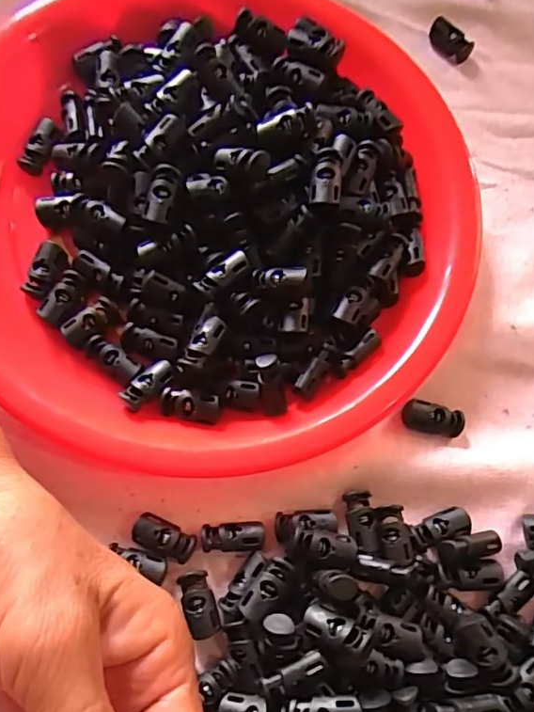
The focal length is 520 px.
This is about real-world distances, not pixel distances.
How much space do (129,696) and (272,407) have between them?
5.11 inches

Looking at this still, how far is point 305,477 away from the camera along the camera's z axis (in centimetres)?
23.3

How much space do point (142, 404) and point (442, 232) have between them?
16.7 centimetres

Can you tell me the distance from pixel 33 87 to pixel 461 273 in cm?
23.2

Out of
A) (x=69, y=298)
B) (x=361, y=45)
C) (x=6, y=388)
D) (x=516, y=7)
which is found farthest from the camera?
(x=516, y=7)

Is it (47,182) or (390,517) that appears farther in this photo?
(47,182)

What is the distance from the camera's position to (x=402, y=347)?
25.0 cm

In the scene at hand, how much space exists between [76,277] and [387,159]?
6.37 inches

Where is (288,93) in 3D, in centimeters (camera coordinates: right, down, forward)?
(1.0, -12.2, 27.1)

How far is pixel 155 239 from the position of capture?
0.25 m

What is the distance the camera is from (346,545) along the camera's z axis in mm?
213

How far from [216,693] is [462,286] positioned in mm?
208

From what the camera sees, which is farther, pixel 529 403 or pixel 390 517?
pixel 529 403

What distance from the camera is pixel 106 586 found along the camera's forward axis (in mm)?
160

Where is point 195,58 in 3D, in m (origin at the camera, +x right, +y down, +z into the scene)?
(-0.034, -0.137, 0.270)

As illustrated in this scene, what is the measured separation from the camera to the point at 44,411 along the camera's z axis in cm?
22.2

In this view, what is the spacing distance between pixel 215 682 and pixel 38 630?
0.09m

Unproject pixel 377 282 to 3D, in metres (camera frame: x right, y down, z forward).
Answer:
(0.052, -0.032, 0.256)

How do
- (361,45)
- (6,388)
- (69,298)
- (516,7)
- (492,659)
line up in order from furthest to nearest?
(516,7) > (361,45) > (69,298) > (6,388) > (492,659)

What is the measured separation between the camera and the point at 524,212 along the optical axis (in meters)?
0.30

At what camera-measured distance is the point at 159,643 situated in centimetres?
16.0

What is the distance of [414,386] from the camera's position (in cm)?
24.0

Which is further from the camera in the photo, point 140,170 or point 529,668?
point 140,170
